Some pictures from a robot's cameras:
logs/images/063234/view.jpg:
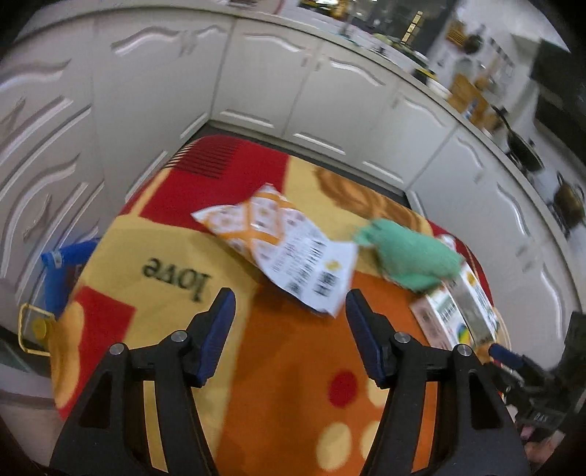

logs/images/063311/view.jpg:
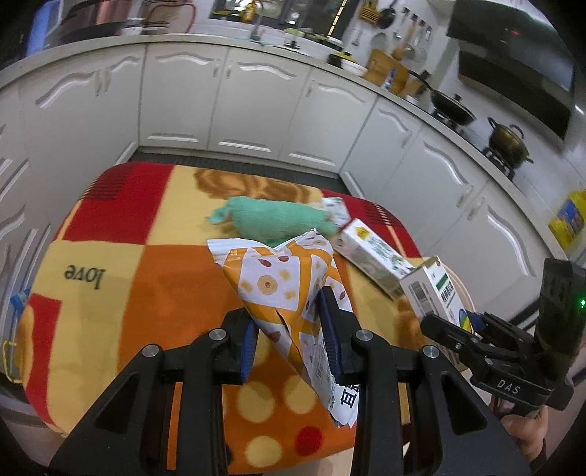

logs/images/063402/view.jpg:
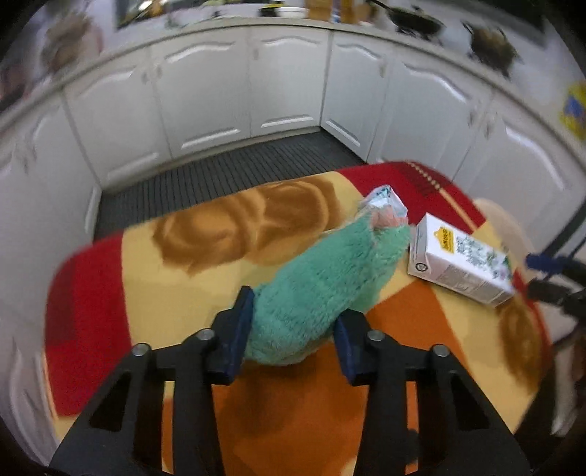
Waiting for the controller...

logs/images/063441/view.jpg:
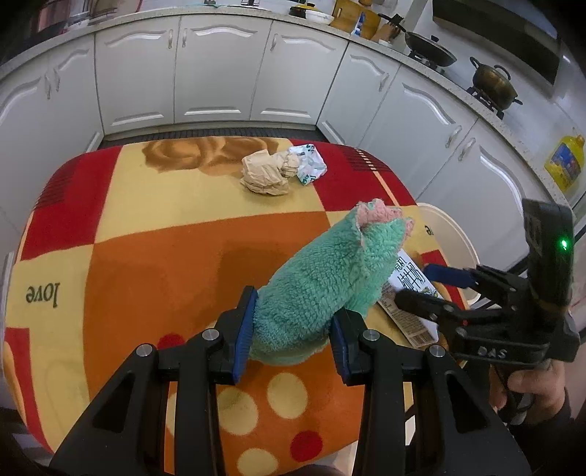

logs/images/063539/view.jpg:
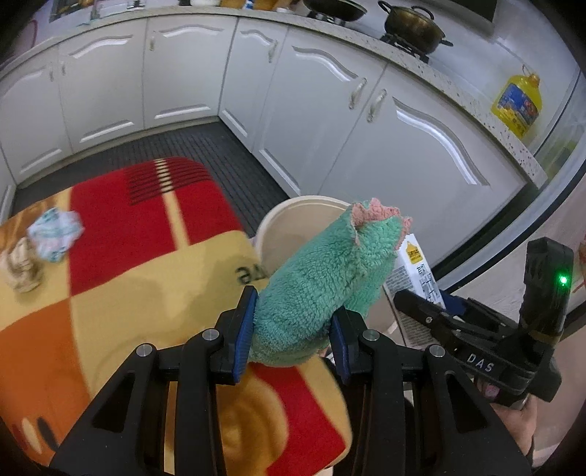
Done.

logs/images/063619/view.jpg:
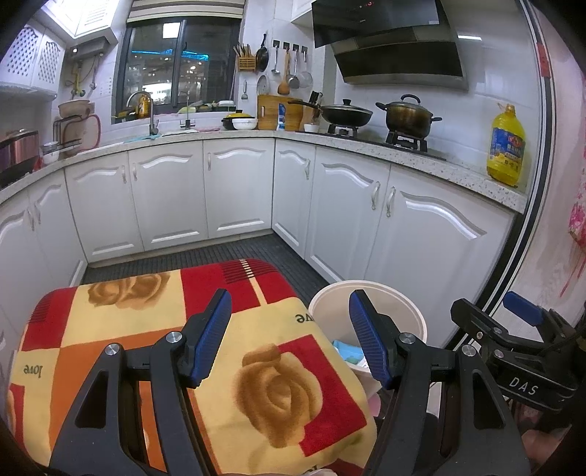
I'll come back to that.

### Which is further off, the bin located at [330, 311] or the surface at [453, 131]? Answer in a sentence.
The surface at [453, 131] lies farther out.

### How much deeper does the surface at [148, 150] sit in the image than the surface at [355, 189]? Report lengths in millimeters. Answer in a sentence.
My estimate is 155 mm.

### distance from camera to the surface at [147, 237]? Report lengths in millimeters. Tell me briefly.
Somewhere near 1235 mm.

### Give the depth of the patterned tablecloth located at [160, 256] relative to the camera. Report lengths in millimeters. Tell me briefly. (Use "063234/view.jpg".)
About 163 mm from the camera.

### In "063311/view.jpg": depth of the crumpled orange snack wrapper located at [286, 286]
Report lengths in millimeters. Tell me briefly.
Roughly 102 mm.

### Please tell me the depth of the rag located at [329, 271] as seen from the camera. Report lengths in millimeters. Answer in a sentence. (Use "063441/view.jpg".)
It's about 94 mm away.

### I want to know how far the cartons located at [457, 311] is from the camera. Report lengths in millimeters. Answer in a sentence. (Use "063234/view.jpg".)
It's 200 mm away.

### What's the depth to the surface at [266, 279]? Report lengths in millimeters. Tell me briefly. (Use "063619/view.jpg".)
418 mm or so.

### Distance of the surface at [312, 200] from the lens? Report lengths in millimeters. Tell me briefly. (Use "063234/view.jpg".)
268 mm from the camera.

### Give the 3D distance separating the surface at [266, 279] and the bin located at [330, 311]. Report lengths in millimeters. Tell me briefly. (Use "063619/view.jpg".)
About 212 mm.

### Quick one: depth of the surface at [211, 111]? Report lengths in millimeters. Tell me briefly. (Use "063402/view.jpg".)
Roughly 957 mm from the viewpoint.

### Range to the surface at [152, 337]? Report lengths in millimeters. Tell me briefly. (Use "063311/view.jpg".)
Depth: 160 mm.

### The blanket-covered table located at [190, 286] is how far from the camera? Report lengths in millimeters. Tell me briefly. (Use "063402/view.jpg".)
Roughly 166 mm from the viewpoint.

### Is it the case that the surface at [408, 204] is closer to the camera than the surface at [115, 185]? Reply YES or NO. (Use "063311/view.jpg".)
NO

